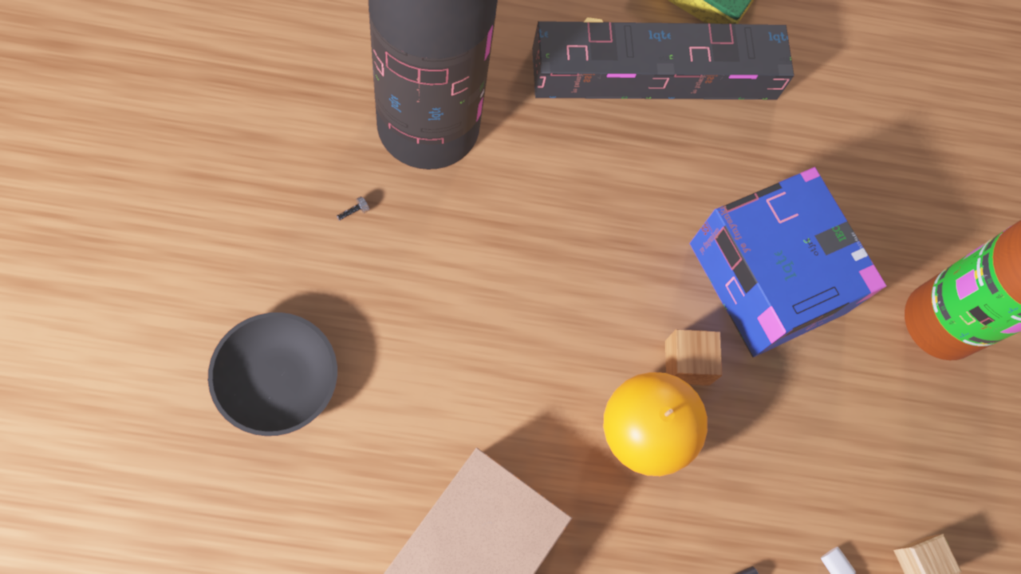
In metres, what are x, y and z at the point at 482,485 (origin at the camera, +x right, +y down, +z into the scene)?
(-0.017, 0.122, 0.605)

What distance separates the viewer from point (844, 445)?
67.8cm

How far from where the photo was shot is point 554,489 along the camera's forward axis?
25.56 inches

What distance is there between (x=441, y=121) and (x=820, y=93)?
1.026 feet

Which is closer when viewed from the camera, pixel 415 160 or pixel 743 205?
pixel 743 205

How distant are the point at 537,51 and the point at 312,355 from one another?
0.275 m

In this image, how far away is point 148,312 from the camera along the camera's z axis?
66.1 centimetres

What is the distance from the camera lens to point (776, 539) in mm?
653

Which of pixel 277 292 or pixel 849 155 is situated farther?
pixel 849 155

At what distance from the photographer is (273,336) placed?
656 millimetres

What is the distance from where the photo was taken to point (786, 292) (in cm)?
64.0

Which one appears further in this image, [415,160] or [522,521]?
[415,160]

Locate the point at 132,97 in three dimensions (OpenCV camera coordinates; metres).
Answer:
(-0.272, -0.136, 0.710)

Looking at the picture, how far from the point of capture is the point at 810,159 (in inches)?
29.40

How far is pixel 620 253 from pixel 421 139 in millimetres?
164

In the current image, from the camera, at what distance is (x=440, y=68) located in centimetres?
58.4

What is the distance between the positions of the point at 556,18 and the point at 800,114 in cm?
20.2

